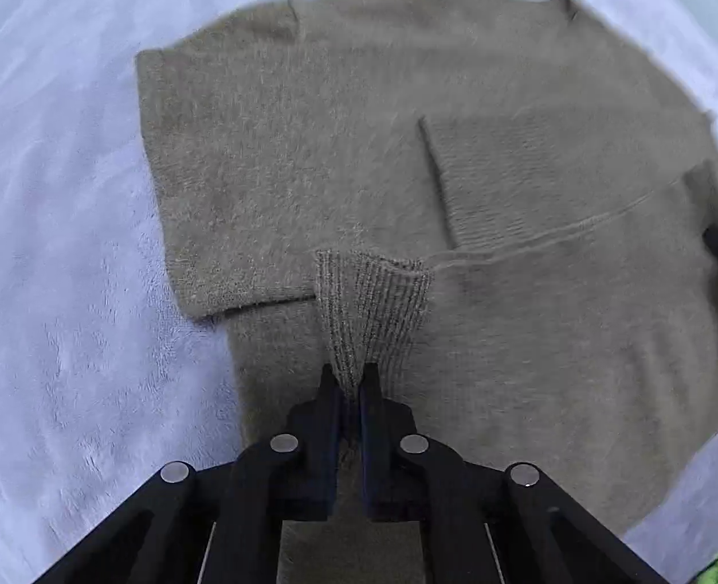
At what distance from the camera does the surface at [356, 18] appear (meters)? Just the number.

0.169

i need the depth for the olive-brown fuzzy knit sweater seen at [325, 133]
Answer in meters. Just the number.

0.153

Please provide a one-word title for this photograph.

Folding

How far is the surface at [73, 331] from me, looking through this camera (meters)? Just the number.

0.127

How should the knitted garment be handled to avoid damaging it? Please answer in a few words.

Gently, without stretching the knit.

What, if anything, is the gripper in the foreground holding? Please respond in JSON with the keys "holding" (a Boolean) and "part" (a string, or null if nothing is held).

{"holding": true, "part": "ribbed edge of the knitted fabric"}

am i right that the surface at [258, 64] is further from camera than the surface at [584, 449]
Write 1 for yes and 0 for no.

1

